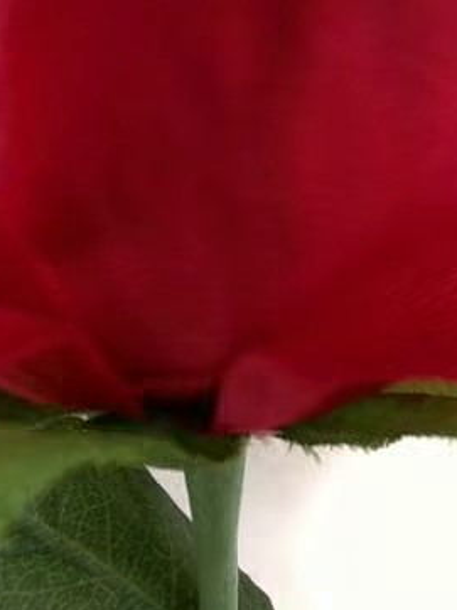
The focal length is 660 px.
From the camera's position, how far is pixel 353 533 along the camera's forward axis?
16.1 centimetres

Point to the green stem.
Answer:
(221, 595)

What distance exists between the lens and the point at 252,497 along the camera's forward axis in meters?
0.151

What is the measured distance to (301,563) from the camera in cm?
15.7

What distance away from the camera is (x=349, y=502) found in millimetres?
159

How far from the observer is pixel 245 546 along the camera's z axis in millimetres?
152

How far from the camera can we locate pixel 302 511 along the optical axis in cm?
15.5
